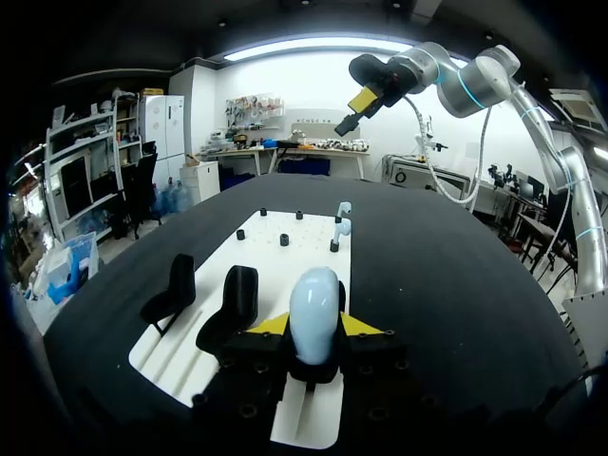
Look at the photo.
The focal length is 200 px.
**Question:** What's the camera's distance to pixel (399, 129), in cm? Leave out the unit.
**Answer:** 246

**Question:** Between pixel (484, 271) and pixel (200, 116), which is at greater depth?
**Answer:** pixel (200, 116)

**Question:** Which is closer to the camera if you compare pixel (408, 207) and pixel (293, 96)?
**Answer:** pixel (408, 207)

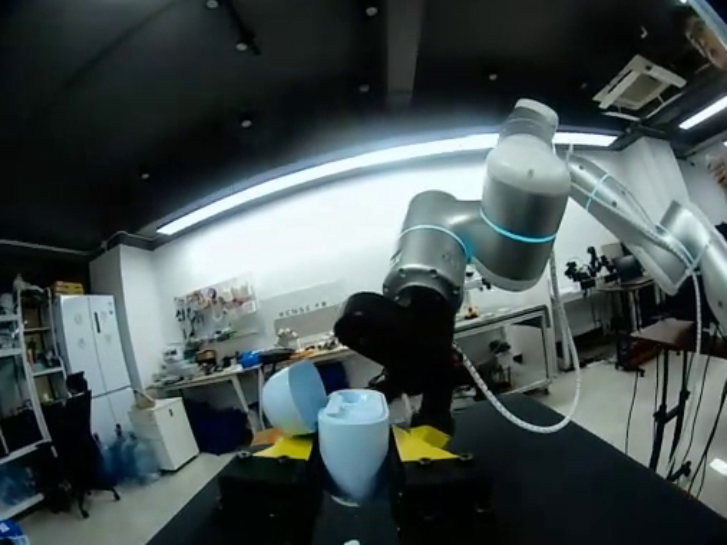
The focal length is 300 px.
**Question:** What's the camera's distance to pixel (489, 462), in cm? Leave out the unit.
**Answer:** 36

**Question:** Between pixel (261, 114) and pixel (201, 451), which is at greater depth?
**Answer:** pixel (261, 114)

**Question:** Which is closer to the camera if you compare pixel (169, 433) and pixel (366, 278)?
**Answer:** pixel (169, 433)

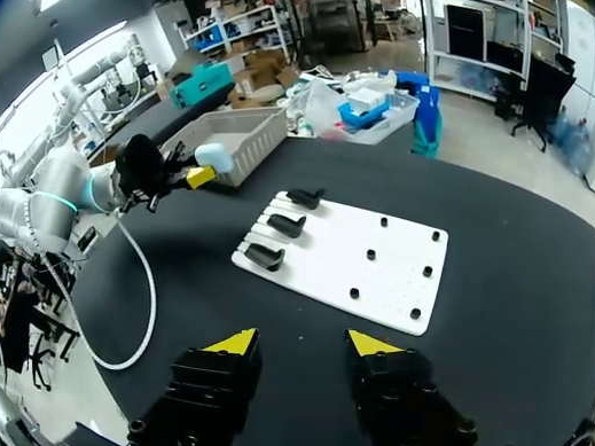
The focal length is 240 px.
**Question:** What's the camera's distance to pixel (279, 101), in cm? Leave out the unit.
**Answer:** 129

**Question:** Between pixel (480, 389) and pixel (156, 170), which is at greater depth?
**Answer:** pixel (156, 170)

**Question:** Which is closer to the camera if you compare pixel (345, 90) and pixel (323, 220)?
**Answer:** pixel (323, 220)

